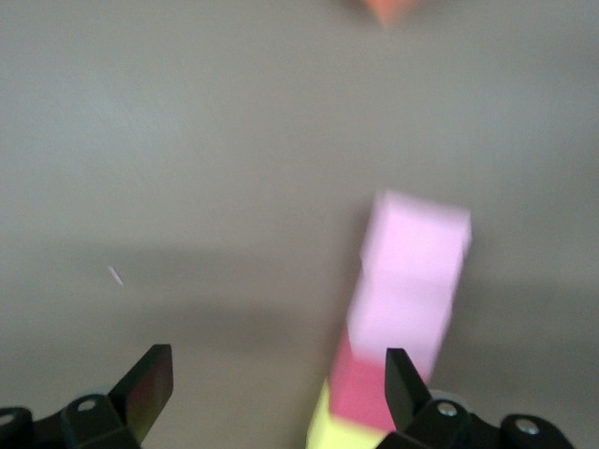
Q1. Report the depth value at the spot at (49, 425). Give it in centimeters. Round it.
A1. 10

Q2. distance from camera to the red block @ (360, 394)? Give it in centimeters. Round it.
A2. 28

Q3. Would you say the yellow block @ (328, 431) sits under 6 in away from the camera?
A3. No.

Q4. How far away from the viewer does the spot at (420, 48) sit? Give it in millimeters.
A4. 309

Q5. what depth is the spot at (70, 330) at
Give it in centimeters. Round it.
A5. 36

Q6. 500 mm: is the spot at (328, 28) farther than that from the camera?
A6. No.

